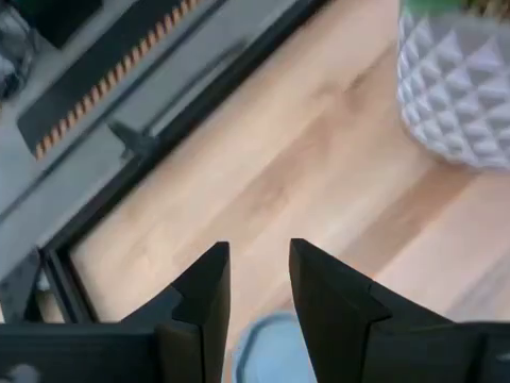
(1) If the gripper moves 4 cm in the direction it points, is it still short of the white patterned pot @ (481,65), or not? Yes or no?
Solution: yes
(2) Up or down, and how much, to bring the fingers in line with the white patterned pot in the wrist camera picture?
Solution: I'd say 5.8 cm up.
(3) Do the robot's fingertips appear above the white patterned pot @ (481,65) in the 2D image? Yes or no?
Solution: No.
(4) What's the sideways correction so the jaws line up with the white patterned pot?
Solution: Roughly 11.4 cm right for the white patterned pot.
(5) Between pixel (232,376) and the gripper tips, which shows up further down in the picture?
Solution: In the picture, pixel (232,376) appears further down.
